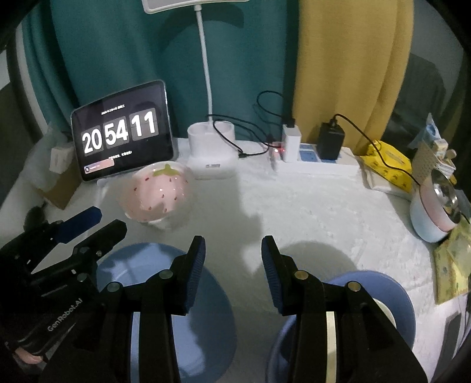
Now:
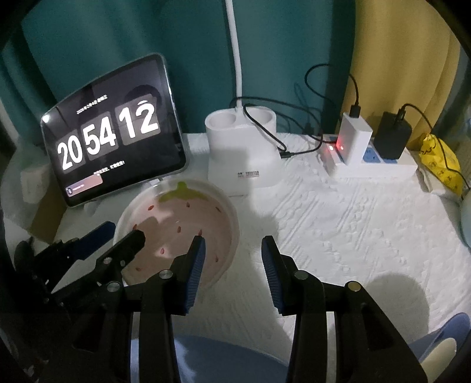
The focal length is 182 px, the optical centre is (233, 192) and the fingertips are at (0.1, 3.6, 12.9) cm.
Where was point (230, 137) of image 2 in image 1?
[203, 140]
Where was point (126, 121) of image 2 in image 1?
[136, 124]
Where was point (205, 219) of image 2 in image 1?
[179, 189]
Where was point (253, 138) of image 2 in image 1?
[217, 142]
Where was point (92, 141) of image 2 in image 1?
[110, 135]
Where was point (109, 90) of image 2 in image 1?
[126, 101]
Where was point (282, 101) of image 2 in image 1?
[242, 117]
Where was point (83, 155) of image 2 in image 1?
[102, 144]
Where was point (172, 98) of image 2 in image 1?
[168, 112]
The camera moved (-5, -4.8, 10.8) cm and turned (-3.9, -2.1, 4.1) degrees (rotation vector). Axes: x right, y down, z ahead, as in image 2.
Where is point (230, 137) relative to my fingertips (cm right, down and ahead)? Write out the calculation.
In image 1: (203, 140)
Lens distortion: too large to triangulate
Depth ≈ 21.1 cm
Right of the camera ≈ -0.3 cm
Down from the camera ≈ -6.6 cm
Offset = (right, down, depth) - fingertips = (-0.3, -6.6, 21.1) - (0.1, 3.6, 12.9) = (-0.4, -10.2, 8.2) cm
Would the fingertips close on that exact spot? no
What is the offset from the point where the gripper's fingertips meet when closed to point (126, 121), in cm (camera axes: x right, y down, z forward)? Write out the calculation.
In image 1: (136, 124)
Lens distortion: too large to triangulate
Depth ≈ 20.3 cm
Right of the camera ≈ -14.7 cm
Down from the camera ≈ -9.7 cm
Offset = (right, down, depth) - fingertips = (-14.7, -9.7, 20.3) - (0.1, 3.6, 12.9) = (-14.8, -13.3, 7.4) cm
Would the fingertips close on that exact spot? no
